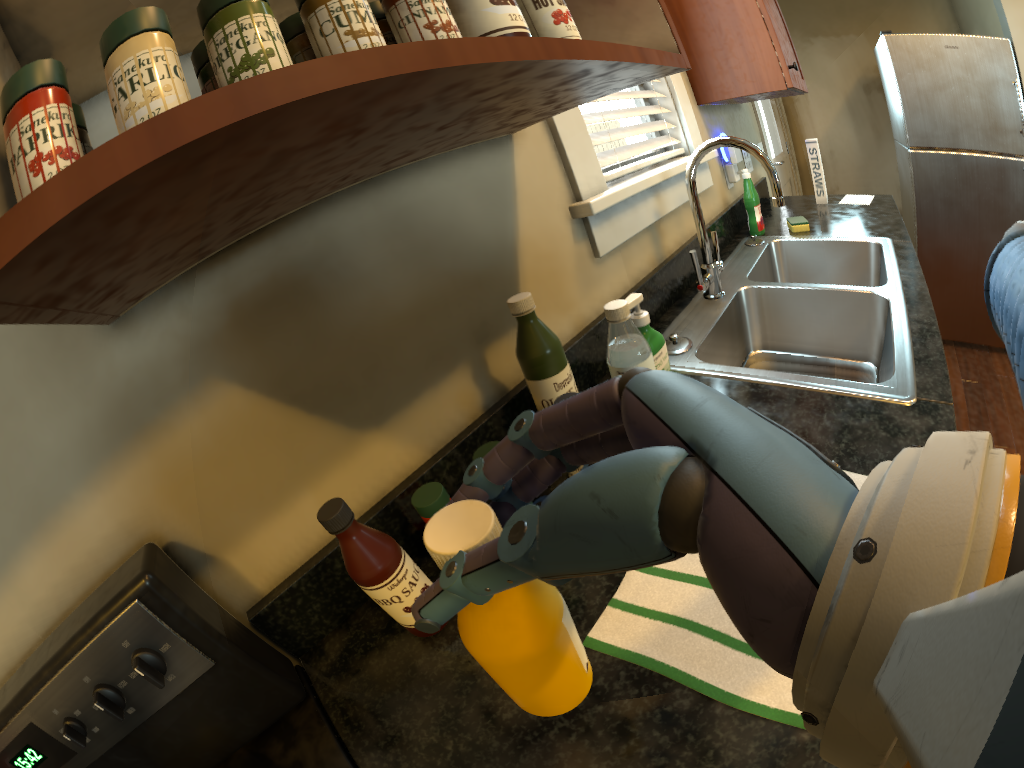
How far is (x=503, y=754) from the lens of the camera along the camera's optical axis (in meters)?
0.264

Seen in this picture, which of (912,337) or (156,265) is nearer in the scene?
(156,265)

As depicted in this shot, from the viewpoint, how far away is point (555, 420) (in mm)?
156

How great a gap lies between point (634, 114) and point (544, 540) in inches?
40.42

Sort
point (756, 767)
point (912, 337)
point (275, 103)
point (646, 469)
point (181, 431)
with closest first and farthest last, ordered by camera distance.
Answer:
point (646, 469), point (275, 103), point (756, 767), point (181, 431), point (912, 337)

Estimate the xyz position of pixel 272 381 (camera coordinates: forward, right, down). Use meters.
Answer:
(0.401, -0.264, -0.003)

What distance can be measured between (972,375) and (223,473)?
2783 mm

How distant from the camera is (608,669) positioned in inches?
12.27

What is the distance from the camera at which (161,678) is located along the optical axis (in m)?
0.218

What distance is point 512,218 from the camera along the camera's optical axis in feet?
1.949

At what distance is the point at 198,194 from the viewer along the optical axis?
156mm

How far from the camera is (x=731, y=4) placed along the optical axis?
702mm

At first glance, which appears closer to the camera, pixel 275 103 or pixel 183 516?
pixel 275 103

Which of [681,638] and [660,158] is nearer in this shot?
[681,638]

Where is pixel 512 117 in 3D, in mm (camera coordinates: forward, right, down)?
(403, 1, -305)

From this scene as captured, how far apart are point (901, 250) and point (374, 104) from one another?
1.257 m

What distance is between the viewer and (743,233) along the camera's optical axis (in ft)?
3.922

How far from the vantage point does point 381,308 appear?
479mm

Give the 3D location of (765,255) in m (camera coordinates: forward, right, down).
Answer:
(1.022, 0.755, -0.383)

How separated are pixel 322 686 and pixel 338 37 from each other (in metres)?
0.624

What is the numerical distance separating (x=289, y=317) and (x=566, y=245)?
467 millimetres

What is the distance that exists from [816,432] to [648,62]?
479mm

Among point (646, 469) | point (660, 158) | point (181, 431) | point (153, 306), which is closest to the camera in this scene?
point (646, 469)
